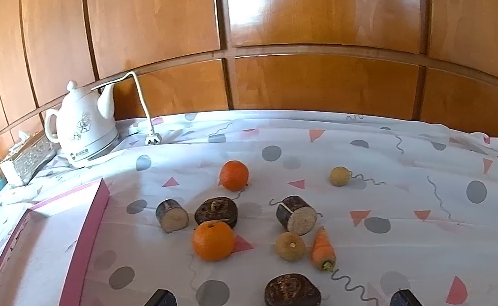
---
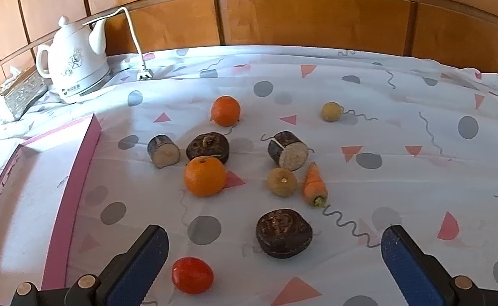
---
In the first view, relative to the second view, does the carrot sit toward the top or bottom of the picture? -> bottom
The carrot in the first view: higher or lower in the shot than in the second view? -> lower
